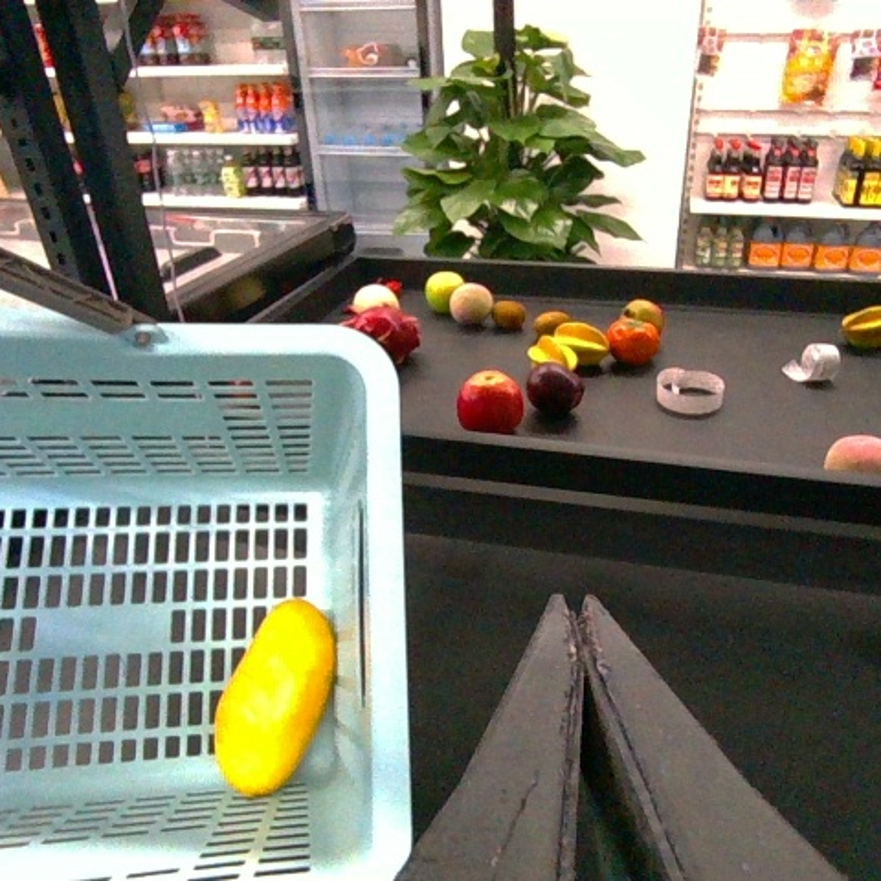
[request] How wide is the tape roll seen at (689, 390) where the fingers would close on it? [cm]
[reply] Approximately 10.0 centimeters
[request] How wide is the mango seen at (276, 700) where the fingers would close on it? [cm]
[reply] Approximately 6.4 centimeters
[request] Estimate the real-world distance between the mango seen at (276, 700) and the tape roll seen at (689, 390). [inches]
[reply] Approximately 32.5 inches
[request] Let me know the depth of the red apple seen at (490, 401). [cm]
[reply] Approximately 100.2 centimeters
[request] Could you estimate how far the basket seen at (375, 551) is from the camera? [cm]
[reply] Approximately 35.8 centimeters
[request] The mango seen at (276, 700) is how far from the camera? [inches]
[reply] Approximately 17.8 inches
